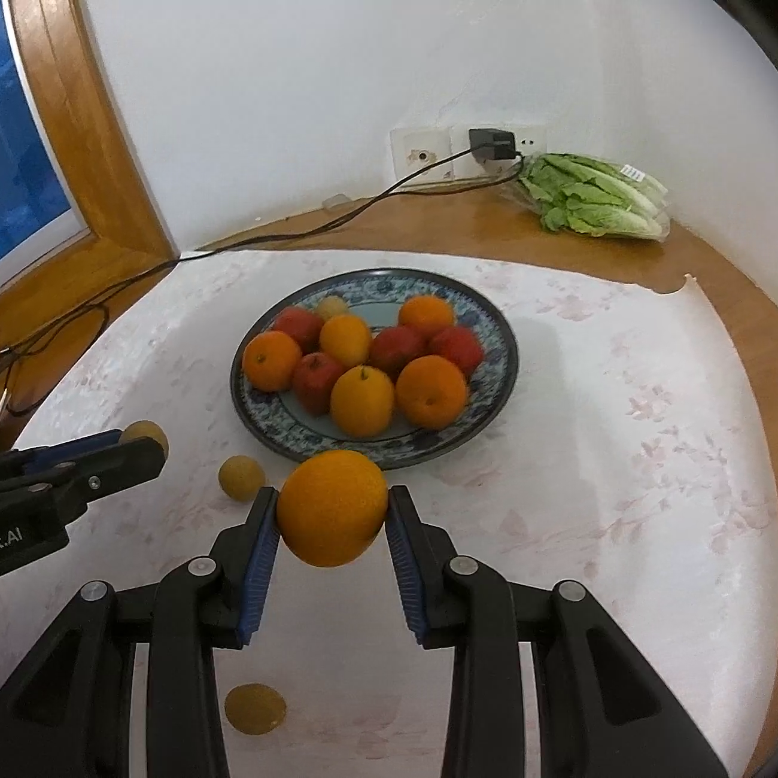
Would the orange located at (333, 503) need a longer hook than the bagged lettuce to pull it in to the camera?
No.
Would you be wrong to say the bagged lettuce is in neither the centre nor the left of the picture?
No.
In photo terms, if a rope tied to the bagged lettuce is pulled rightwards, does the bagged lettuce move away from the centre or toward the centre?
Away from the centre.
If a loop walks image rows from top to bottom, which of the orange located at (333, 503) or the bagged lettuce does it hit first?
The bagged lettuce.
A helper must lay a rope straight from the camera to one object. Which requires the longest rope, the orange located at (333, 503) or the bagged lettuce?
The bagged lettuce.
